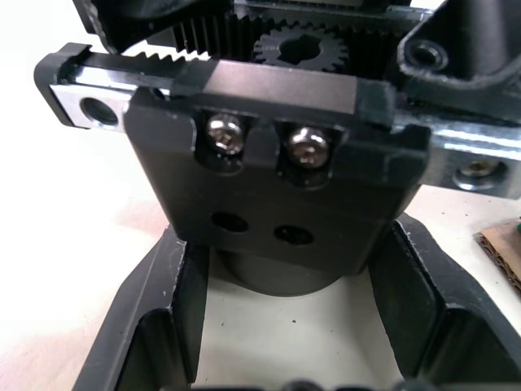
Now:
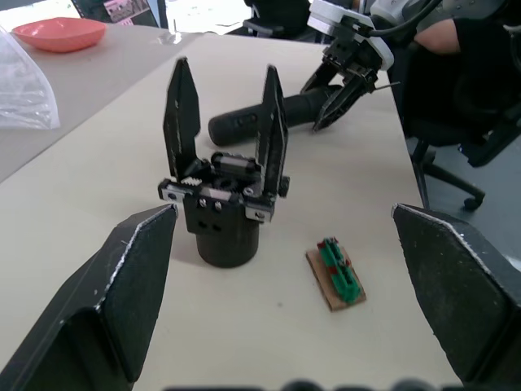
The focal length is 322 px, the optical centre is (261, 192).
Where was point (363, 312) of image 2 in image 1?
out of view
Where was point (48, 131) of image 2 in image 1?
out of view
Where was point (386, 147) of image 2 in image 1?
out of view
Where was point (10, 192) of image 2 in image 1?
out of view
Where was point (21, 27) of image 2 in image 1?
out of view
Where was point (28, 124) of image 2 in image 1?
out of view
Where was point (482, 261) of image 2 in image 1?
on the gripper
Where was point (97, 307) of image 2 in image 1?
on the gripper
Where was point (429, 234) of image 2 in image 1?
on the gripper
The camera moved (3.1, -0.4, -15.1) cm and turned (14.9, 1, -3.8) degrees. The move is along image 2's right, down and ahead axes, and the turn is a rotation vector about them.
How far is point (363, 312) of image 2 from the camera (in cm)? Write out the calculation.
Same point in image 1: out of view, so can't triangulate
Estimated depth ≈ 20.8 cm
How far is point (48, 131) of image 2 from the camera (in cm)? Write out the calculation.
Same point in image 1: out of view, so can't triangulate
Estimated depth ≈ 36.9 cm
